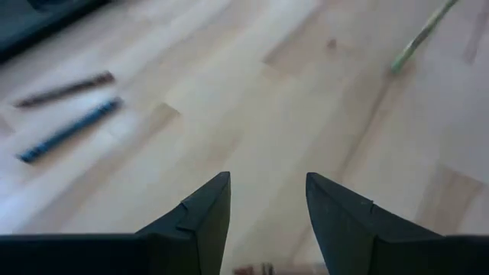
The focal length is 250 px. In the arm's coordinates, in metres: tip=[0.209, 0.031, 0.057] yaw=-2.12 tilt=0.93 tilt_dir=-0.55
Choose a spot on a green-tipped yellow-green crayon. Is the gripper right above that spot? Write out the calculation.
Green-tipped yellow-green crayon: pixel (435, 18)
Spot straight below the gripper: (262, 224)
Offset right in the image ≈ 0.208 m
Offset up in the image ≈ 0.226 m
Image right, in the arm's axes = (cos(yaw), sin(yaw)) = (cos(-2.12), sin(-2.12)) = (-0.522, -0.853)
Image up, in the arm's axes = (-sin(yaw), cos(yaw)) = (0.853, -0.522)
Move = offset right × image right + offset up × image up = 0.208 × (-0.522, -0.853) + 0.226 × (0.853, -0.522) = (0.084, -0.295) m
New position = tip + move = (0.209, 0.031) + (0.084, -0.295) = (0.293, -0.264) m
Distance to move = √(0.084² + (-0.295)²) = 0.307 m
Lined up (within 0.02 m)? 0.307 ≥ 0.02, so no
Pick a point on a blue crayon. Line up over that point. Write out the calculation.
Blue crayon: pixel (34, 153)
Spot straight below the gripper: (262, 224)
Offset right in the image ≈ -0.186 m
Offset up in the image ≈ 0.059 m
Image right, in the arm's axes = (cos(yaw), sin(yaw)) = (cos(-2.12), sin(-2.12)) = (-0.522, -0.853)
Image up, in the arm's axes = (-sin(yaw), cos(yaw)) = (0.853, -0.522)
Move = offset right × image right + offset up × image up = -0.186 × (-0.522, -0.853) + 0.059 × (0.853, -0.522) = (0.147, 0.128) m
New position = tip + move = (0.209, 0.031) + (0.147, 0.128) = (0.356, 0.159) m
Distance to move = √(0.147² + 0.128²) = 0.195 m
Lined up to begin with (within 0.02 m)? 0.195 ≥ 0.02, so no
